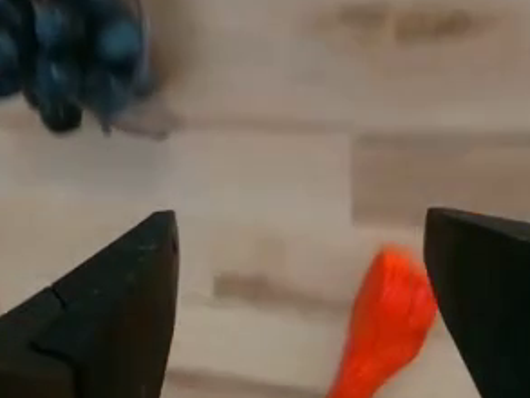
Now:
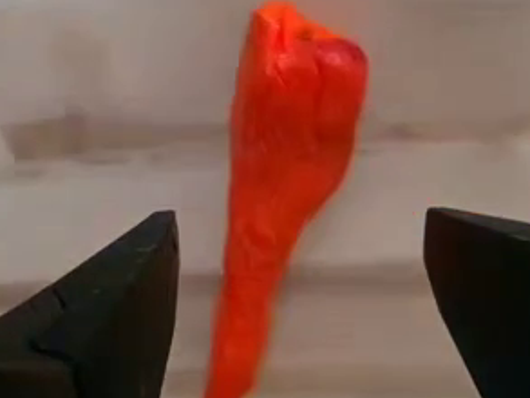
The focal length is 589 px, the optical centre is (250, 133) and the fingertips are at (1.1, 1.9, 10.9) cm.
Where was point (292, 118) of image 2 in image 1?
[394, 312]
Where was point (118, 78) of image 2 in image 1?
[289, 265]
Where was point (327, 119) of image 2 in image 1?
[416, 310]
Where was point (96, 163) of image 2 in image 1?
[266, 309]
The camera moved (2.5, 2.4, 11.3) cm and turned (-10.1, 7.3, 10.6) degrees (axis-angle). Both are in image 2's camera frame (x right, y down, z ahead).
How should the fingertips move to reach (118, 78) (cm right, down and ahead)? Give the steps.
Same point in image 1: (289, 265)
Lens distortion: small
Corrected for the turn = (289, 265) rotated by (10.1, -7.3, -10.6) degrees = (228, 157)
Shift in x = 228 - 118 = 110 px
Pixels from centre = 228 - 250 = -22 px
Depth = (focal length · move right - pixels from centre · move ahead) / shift = (589 · 2.5 - (-22) · 11.3) / 110 = (1472.5 - (-248.6)) / 110 = 1721.1 / 110 = 15.6 cm
Right of the camera = (x - centre x) · depth / focal length = (118 - 250) · 15.6 / 589 = -3.5 cm
Down from the camera = (y - centre y) · depth / focal length = (78 - 133) · 15.6 / 589 = -1.5 cm
From the fingertips = (right, down, depth) - fingertips = (-3.5, -1.5, 15.6) - (1.1, 1.9, 10.9) = (-4.6, -3.4, 4.7) cm
Between the fingers? no
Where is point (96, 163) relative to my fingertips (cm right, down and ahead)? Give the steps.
Same point in image 1: (266, 309)
Lens distortion: small
Corrected for the turn = (266, 309) rotated by (10.1, -7.3, -10.6) degrees = (213, 202)
Shift in x = 213 - 96 = 117 px
Pixels from centre = 213 - 250 = -37 px
Depth = (focal length · move right - pixels from centre · move ahead) / shift = (589 · 2.5 - (-37) · 11.3) / 117 = (1472.5 - (-418.1)) / 117 = 1890.6 / 117 = 16.2 cm
Right of the camera = (x - centre x) · depth / focal length = (96 - 250) · 16.2 / 589 = -4.2 cm
Down from the camera = (y - centre y) · depth / focal length = (163 - 133) · 16.2 / 589 = 0.8 cm
From the fingertips = (right, down, depth) - fingertips = (-4.2, 0.8, 16.2) - (1.1, 1.9, 10.9) = (-5.3, -1.1, 5.3) cm
Between the fingers? no
